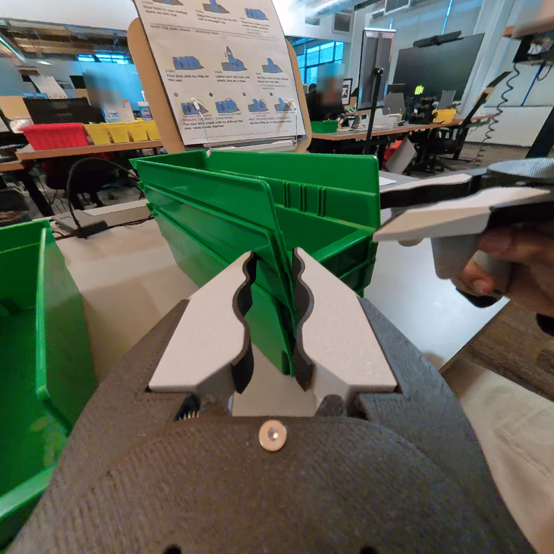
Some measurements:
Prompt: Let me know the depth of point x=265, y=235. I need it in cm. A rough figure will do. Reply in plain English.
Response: The camera sees point x=265, y=235 at a depth of 13 centimeters.

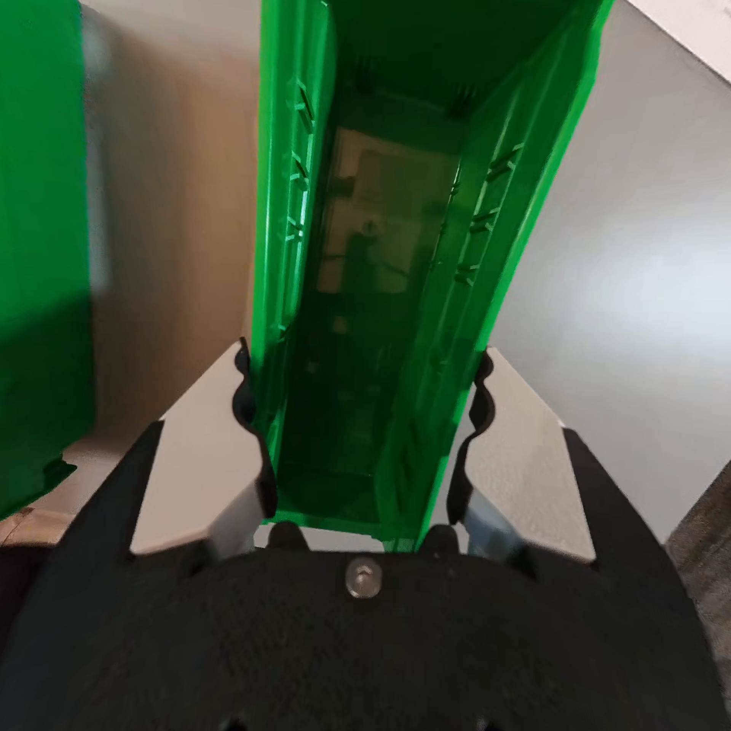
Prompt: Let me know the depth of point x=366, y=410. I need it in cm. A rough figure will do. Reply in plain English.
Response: The camera sees point x=366, y=410 at a depth of 23 centimeters.

